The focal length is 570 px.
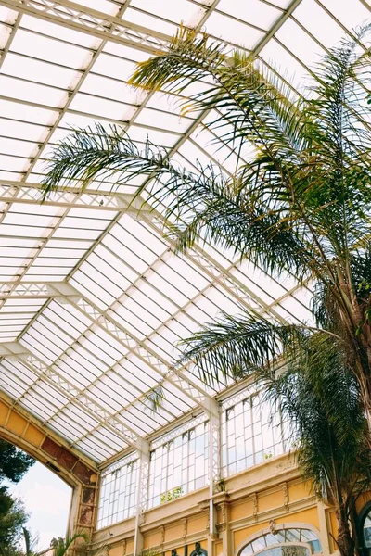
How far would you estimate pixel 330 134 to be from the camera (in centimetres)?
711

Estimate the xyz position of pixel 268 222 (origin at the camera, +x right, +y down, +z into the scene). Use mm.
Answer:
(1134, -754, 7762)

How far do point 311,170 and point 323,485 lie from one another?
855 cm

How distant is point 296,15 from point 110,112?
5.27 m

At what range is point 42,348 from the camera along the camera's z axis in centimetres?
2848

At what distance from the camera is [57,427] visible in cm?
3312

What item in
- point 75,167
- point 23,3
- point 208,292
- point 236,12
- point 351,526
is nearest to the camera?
point 75,167

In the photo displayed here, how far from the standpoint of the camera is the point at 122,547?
28.1m

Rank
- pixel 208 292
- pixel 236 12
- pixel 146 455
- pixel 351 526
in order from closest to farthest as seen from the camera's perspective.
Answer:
pixel 236 12, pixel 351 526, pixel 208 292, pixel 146 455

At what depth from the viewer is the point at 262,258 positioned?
8.20 meters

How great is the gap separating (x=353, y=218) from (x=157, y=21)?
7.50 m

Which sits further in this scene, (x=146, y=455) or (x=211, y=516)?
(x=146, y=455)

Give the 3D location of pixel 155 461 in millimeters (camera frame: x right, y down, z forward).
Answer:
(-1472, 8992, 27750)

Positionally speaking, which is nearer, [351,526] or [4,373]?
[351,526]

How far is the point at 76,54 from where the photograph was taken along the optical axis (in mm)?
12898

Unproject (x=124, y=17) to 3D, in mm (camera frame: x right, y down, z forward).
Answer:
(-1312, -5640, 12273)

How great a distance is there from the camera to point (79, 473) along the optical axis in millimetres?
33000

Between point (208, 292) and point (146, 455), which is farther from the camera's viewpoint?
point (146, 455)

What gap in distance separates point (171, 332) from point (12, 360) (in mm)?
11459

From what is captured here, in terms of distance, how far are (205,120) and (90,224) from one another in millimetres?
6230

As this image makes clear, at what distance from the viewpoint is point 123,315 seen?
23203 millimetres

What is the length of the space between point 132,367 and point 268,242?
59.7 ft

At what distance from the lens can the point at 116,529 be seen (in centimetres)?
2919
